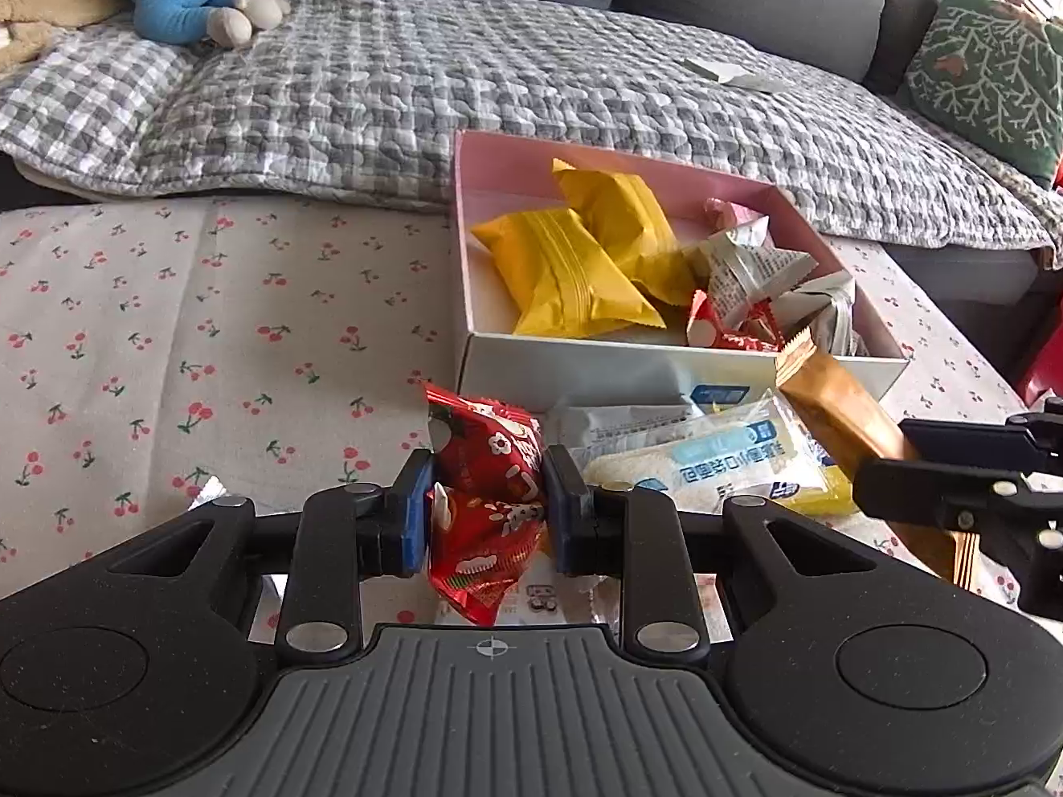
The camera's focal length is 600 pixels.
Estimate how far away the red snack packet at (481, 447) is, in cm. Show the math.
Physical size ≈ 2.3 cm
Edges: (469, 493), (494, 401)
Size in pixels = √((494 - 469)² + (493 - 401)²) = 95 px
Distance from the camera = focal length · physical size / size in pixels = 600 · 2.3 / 95 = 14.5 cm
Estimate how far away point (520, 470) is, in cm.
13.6
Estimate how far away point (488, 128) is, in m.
0.42
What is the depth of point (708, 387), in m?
0.27
